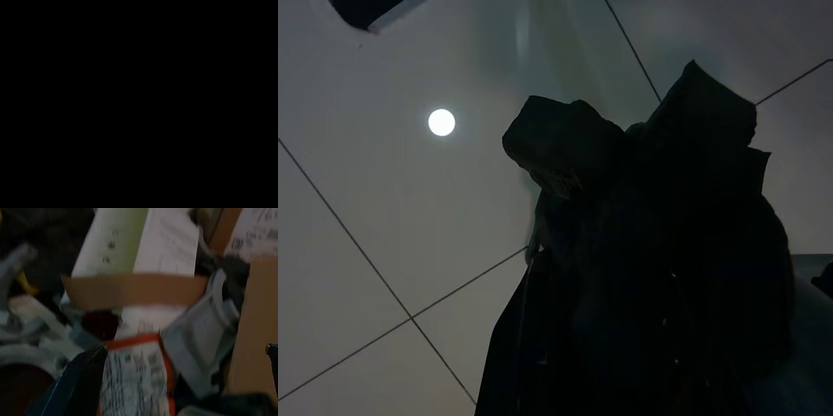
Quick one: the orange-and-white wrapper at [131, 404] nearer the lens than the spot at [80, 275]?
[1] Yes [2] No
[1]
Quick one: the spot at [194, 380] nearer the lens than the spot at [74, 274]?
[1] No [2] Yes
[2]
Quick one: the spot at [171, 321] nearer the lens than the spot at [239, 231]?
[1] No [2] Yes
[2]
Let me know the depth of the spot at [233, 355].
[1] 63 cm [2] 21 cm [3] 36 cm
[2]
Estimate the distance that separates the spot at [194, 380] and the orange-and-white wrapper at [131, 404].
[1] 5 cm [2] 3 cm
[1]
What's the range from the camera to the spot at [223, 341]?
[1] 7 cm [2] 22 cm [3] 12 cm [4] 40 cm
[2]
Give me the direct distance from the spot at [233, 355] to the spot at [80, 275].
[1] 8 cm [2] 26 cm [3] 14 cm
[3]
